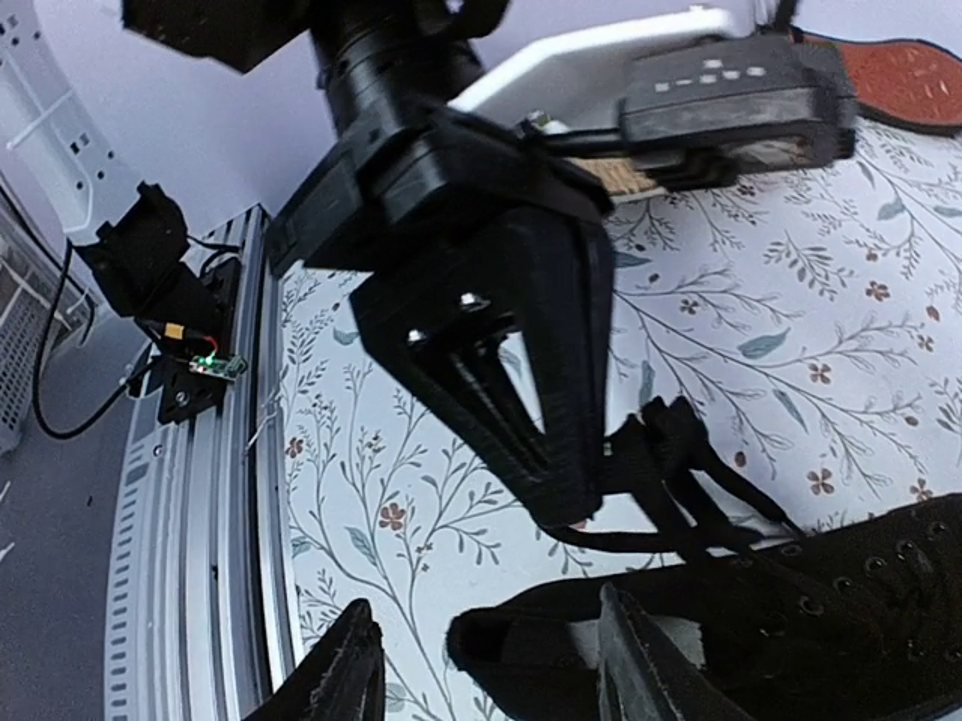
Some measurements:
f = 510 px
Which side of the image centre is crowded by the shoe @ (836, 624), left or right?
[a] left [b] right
[b]
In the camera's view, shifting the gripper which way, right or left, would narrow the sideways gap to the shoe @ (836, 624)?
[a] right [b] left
[a]
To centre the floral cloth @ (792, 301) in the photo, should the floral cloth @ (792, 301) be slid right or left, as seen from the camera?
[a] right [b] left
[b]
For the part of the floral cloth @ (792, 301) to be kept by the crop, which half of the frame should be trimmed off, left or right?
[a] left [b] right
[a]
